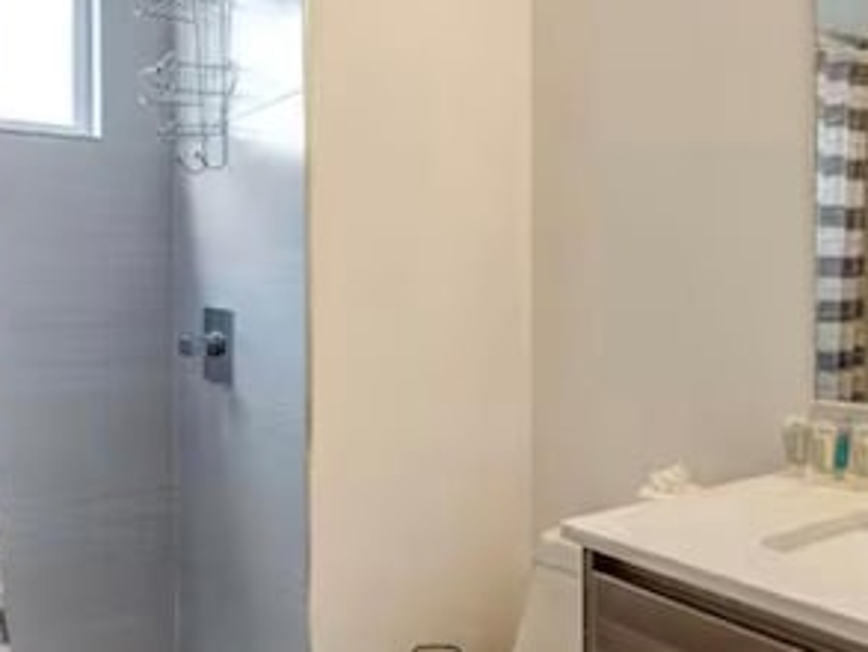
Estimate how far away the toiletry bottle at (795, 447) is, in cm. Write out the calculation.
Opposite edges: (797, 416), (797, 472)
Physical size ≈ 9.5 cm
Apparent size = 472 − 416 = 56 px
Focal length ≈ 910 px
Depth = focal length × physical size / apparent size = 910 × 9.5 / 56 = 154.4 cm
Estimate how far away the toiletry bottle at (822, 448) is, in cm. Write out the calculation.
Opposite edges: (826, 420), (822, 475)
Physical size ≈ 8.8 cm
Apparent size = √((826 − 822)² + (475 − 420)²) = 55 px
Depth = focal length × physical size / apparent size = 910 × 8.8 / 55 = 145.6 cm
